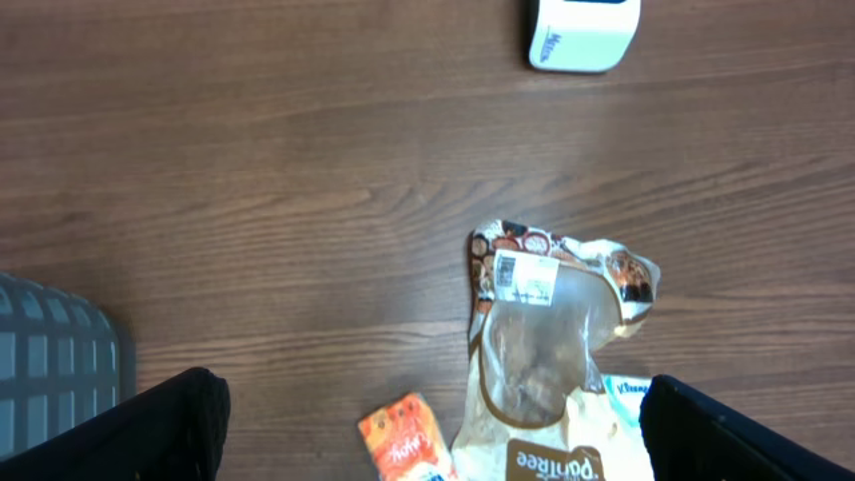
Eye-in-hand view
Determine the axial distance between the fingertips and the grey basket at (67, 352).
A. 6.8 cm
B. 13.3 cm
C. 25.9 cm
B.
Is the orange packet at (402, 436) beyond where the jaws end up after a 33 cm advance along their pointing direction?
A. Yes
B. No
B.
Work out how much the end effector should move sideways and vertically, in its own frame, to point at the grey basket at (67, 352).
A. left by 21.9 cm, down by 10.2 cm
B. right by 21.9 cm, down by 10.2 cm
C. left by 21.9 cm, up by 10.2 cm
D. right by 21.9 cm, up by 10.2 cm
A.
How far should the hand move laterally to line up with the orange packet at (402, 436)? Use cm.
left by 2.0 cm
